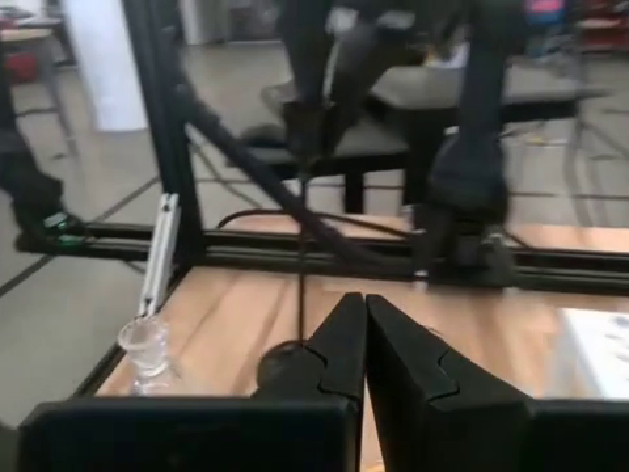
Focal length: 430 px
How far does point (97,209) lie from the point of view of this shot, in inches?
Its depth is about 107.4 inches.
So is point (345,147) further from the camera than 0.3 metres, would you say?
Yes
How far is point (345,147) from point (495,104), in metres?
approx 0.399 metres
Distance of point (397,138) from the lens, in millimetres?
850 millimetres or so.
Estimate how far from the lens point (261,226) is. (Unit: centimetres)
Maybe 66.2 centimetres.
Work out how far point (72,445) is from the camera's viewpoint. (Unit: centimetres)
It's roughly 3.5 centimetres from the lens.
